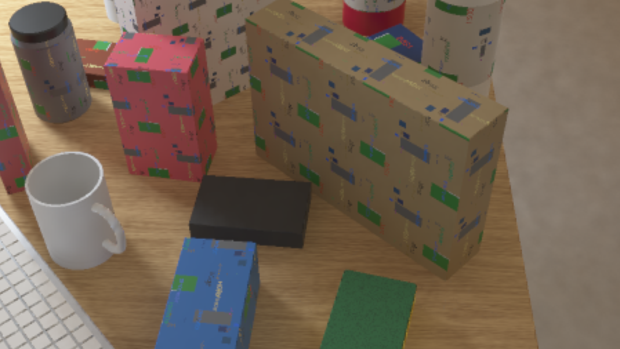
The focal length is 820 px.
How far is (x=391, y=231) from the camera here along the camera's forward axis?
890 millimetres

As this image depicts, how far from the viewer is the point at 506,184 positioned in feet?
3.186

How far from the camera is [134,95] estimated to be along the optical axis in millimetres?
900

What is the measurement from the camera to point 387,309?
2.636 feet

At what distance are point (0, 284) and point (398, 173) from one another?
0.438 metres

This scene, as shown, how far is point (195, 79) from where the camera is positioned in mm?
896

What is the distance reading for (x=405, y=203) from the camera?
0.846 metres

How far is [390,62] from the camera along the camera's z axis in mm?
812

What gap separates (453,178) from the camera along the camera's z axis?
2.536 feet

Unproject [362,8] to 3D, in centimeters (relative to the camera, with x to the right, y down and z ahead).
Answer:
(7.1, -22.9, 115.8)

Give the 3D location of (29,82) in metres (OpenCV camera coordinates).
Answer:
(-0.359, -0.120, 1.017)

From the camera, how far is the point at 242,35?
3.435 ft

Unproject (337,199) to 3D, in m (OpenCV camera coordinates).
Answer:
(0.030, 0.028, 0.934)
